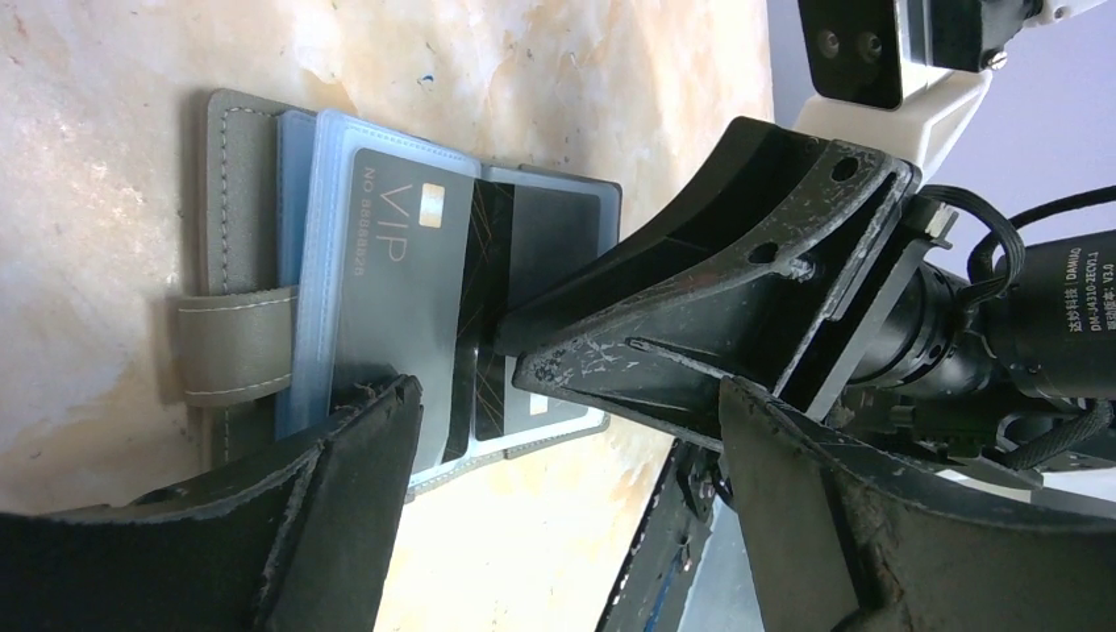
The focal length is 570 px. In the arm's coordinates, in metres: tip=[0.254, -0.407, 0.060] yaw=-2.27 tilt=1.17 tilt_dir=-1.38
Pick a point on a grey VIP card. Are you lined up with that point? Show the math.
Grey VIP card: pixel (408, 198)
Spot straight below the gripper: (462, 375)
Error right in the image ≈ -0.026 m
Error up in the image ≈ 0.048 m
Image right, in the arm's axes = (cos(yaw), sin(yaw)) = (cos(-2.27), sin(-2.27)) = (-0.644, -0.765)
Image up, in the arm's axes = (-sin(yaw), cos(yaw)) = (0.765, -0.644)
Move = error right × image right + error up × image up = -0.026 × (-0.644, -0.765) + 0.048 × (0.765, -0.644) = (0.053, -0.011) m
New position = tip + move = (0.254, -0.407) + (0.053, -0.011) = (0.307, -0.418) m
Distance to move = √(0.053² + (-0.011)²) = 0.054 m
Lined up (within 0.02 m)? 0.054 ≥ 0.02, so no
